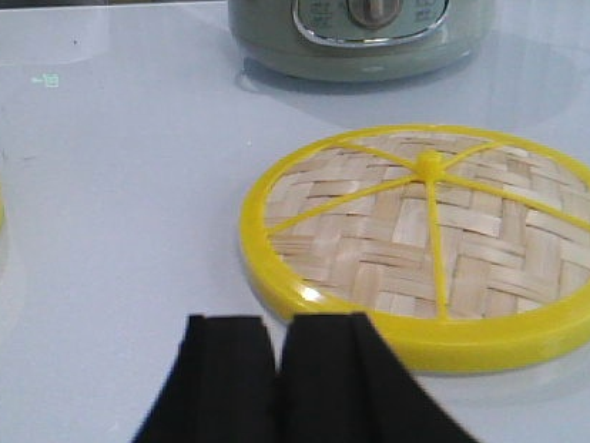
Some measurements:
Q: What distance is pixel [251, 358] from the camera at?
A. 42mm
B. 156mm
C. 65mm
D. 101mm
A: D. 101mm
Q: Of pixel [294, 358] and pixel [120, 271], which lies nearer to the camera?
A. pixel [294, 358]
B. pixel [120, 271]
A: A. pixel [294, 358]
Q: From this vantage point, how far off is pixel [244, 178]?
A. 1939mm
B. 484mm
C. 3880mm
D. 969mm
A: B. 484mm
